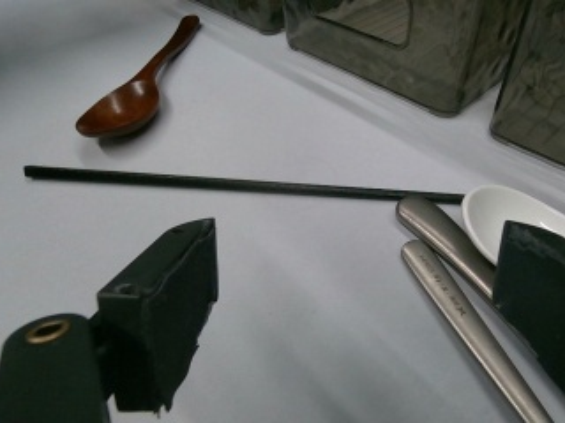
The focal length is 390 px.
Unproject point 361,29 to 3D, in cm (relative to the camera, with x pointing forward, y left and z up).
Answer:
(22.8, -4.8, 11.0)

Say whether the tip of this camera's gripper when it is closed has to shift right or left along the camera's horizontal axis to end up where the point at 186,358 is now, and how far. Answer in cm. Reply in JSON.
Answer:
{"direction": "left", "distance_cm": 3.8}

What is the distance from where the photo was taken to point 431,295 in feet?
0.458

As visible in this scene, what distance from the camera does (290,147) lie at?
215 millimetres

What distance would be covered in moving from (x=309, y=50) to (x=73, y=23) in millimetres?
249

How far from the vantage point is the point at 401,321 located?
13.7 centimetres

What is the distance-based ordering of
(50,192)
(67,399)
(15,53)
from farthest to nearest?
(15,53)
(50,192)
(67,399)

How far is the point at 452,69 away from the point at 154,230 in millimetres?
171

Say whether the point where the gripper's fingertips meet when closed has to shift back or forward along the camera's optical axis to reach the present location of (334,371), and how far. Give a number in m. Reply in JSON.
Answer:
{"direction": "forward", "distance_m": 0.018}

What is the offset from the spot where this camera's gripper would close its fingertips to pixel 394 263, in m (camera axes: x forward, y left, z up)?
(0.043, -0.027, -0.015)

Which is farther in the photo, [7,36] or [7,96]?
[7,36]

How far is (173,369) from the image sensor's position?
0.073 meters

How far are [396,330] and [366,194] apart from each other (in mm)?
68

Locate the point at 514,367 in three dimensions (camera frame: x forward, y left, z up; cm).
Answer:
(11.7, -7.5, -5.1)

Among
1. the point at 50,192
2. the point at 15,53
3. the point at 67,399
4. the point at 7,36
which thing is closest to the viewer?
the point at 67,399

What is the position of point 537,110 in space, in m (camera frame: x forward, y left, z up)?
(0.170, -0.121, 0.048)

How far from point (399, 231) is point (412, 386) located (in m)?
0.066

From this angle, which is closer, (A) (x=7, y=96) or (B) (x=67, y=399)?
(B) (x=67, y=399)

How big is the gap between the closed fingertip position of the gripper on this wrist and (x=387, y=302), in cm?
4.7

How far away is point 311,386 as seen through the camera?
0.127 m

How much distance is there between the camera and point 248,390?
0.130m

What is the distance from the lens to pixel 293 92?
25.1cm

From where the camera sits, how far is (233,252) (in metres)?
0.170

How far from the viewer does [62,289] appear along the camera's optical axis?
0.558ft

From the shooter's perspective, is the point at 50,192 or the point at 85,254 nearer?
the point at 85,254

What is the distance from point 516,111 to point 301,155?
111mm

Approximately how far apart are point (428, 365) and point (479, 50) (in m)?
0.160
